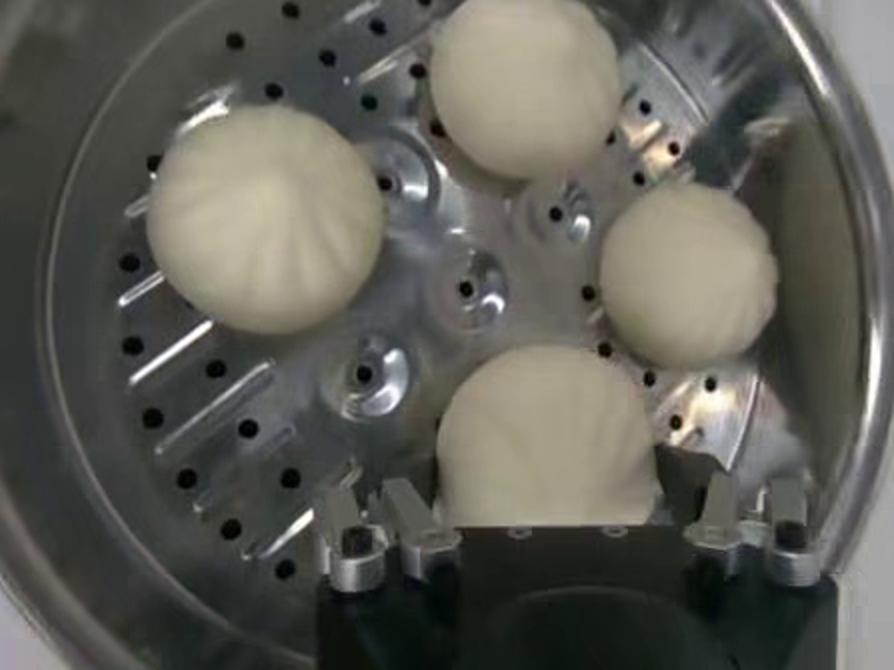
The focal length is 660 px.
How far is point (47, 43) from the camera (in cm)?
17.8
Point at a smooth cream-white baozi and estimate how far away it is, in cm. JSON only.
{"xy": [265, 211], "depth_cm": 19.4}
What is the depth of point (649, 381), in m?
0.276
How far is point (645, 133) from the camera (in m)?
0.286
